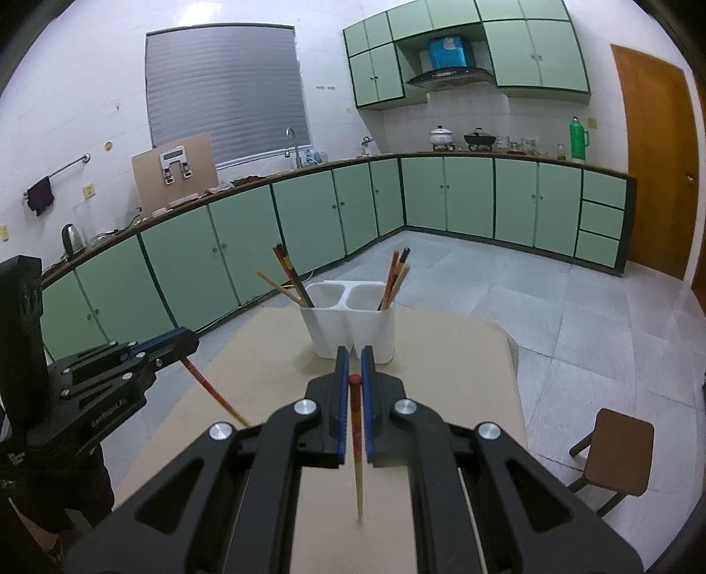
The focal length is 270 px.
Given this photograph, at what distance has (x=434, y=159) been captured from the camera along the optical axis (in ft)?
6.875

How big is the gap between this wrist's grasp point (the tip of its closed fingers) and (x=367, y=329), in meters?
0.282

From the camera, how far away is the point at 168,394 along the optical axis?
1.059 metres

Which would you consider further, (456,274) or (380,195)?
(380,195)

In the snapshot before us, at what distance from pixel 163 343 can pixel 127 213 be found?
1931 millimetres

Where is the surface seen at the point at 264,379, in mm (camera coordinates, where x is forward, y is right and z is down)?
(446, -158, 159)

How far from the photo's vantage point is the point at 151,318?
122.3 centimetres

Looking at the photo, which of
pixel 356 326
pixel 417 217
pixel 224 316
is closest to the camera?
pixel 356 326

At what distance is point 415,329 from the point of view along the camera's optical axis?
1.674ft

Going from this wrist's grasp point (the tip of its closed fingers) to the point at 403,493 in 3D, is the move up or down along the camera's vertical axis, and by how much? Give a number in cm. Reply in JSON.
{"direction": "down", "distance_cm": 20.0}

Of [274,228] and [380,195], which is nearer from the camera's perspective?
[274,228]

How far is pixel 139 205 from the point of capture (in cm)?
137.5

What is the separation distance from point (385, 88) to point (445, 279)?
77.65 inches

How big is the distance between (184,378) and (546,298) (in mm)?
2066

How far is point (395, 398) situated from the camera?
8.6cm

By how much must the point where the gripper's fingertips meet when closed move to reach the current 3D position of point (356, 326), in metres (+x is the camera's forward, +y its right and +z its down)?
(0.284, 0.003, 0.021)

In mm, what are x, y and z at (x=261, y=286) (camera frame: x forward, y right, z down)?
(1718, -609, -17)

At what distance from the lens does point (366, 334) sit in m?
0.416

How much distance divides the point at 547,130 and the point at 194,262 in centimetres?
289.1

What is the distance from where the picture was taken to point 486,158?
1765mm

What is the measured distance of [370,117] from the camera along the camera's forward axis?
2.631m

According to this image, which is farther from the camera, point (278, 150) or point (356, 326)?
point (278, 150)

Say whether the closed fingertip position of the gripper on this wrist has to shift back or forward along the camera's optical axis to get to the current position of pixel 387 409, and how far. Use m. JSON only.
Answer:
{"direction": "back", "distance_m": 0.049}

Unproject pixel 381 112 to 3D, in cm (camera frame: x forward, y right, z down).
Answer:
(270.2, 32.0, -208.1)

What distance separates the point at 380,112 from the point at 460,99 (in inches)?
40.30

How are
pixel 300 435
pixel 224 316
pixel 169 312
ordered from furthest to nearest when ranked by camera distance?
pixel 224 316
pixel 169 312
pixel 300 435

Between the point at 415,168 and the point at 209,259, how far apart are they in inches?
74.55
